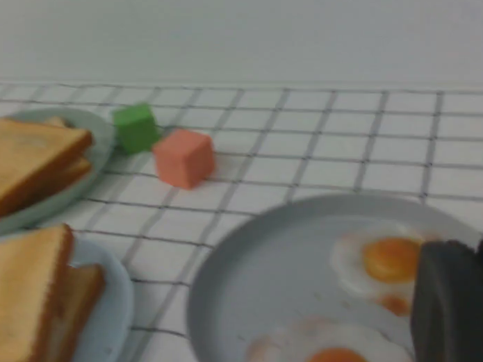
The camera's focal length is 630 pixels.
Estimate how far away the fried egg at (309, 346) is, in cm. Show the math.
Actual span ≈ 8.2 cm
Endpoints: (249, 346), (400, 346)
Span in pixels = 400 − 249 = 151 px
Distance = focal length × actual span ÷ span in pixels = 630 × 8.2 ÷ 151 = 34.2 cm
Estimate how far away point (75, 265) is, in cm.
44.3
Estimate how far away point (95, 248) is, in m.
0.438
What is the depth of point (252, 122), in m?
0.591
